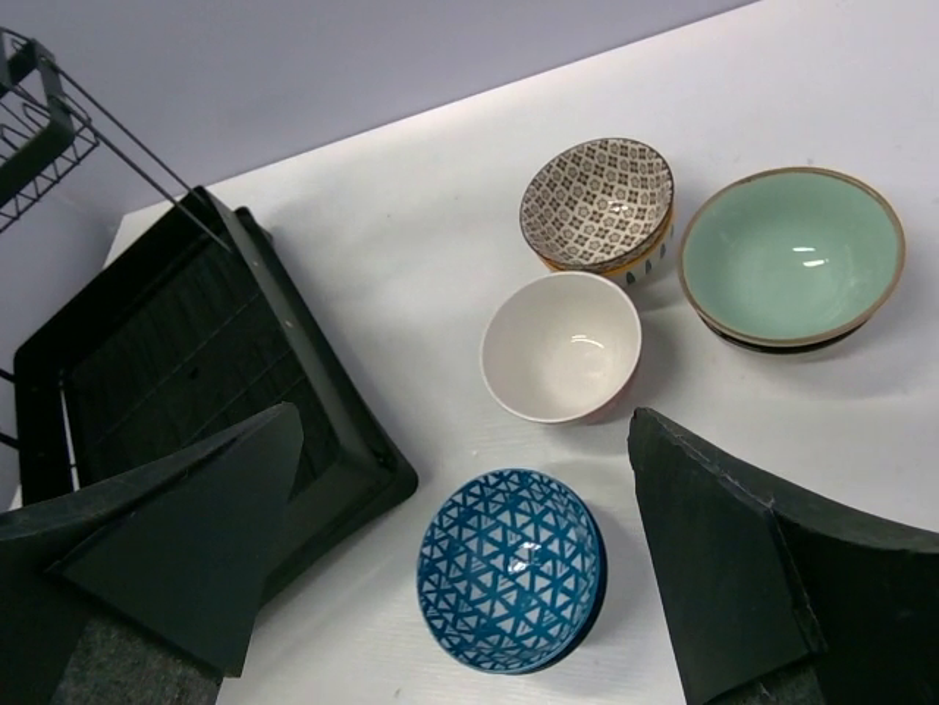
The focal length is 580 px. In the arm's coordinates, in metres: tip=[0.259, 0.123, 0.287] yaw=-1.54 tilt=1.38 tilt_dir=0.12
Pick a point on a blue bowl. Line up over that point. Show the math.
Blue bowl: at (514, 554)
Spot straight below the gripper: (656, 561)
Offset right in the image ≈ -0.090 m
Offset up in the image ≈ 0.007 m
Image right, in the arm's axes = (cos(yaw), sin(yaw)) = (cos(-1.54), sin(-1.54)) = (0.031, -1.000)
Image up, in the arm's axes = (-sin(yaw), cos(yaw)) = (1.000, 0.031)
Move = offset right · image right + offset up · image up = -0.090 · (0.031, -1.000) + 0.007 · (1.000, 0.031) = (0.004, 0.090) m
Target = tip + move = (0.259, 0.123) + (0.004, 0.090) = (0.263, 0.213) m
Distance to move = √(0.004² + 0.090²) = 0.090 m
Lined up before the move (within 0.02 m)? 0.090 ≥ 0.02, so no
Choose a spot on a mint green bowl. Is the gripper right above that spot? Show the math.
Mint green bowl: at (790, 257)
Spot straight below the gripper: (656, 561)
Offset right in the image ≈ 0.116 m
Offset up in the image ≈ 0.174 m
Image right, in the arm's axes = (cos(yaw), sin(yaw)) = (cos(-1.54), sin(-1.54)) = (0.031, -1.000)
Image up, in the arm's axes = (-sin(yaw), cos(yaw)) = (1.000, 0.031)
Move = offset right · image right + offset up · image up = 0.116 · (0.031, -1.000) + 0.174 · (1.000, 0.031) = (0.178, -0.111) m
Target = tip + move = (0.259, 0.123) + (0.178, -0.111) = (0.437, 0.012) m
Distance to move = √(0.178² + (-0.111)²) = 0.210 m
Lined up (within 0.02 m)? 0.210 ≥ 0.02, so no
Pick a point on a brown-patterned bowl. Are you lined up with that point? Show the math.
Brown-patterned bowl: at (597, 204)
Spot straight below the gripper: (656, 561)
Offset right in the image ≈ -0.007 m
Offset up in the image ≈ 0.281 m
Image right, in the arm's axes = (cos(yaw), sin(yaw)) = (cos(-1.54), sin(-1.54)) = (0.031, -1.000)
Image up, in the arm's axes = (-sin(yaw), cos(yaw)) = (1.000, 0.031)
Move = offset right · image right + offset up · image up = -0.007 · (0.031, -1.000) + 0.281 · (1.000, 0.031) = (0.281, 0.016) m
Target = tip + move = (0.259, 0.123) + (0.281, 0.016) = (0.540, 0.139) m
Distance to move = √(0.281² + 0.016²) = 0.281 m
Lined up (within 0.02 m)? 0.281 ≥ 0.02, so no
